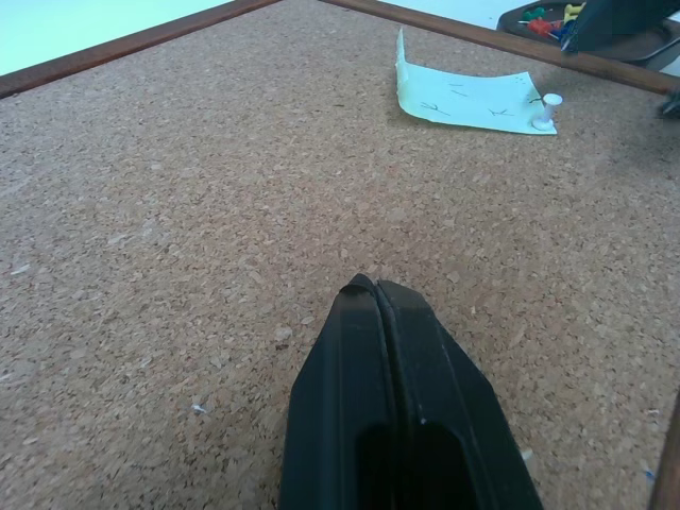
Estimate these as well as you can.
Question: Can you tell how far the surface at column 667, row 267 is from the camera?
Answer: approx. 11.8cm

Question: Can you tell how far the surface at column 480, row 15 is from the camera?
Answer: approx. 27.8cm

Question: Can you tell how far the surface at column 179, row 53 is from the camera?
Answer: approx. 21.3cm

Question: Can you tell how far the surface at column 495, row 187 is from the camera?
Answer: approx. 14.1cm

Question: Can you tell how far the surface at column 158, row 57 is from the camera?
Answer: approx. 21.0cm

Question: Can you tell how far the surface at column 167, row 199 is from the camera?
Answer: approx. 13.5cm

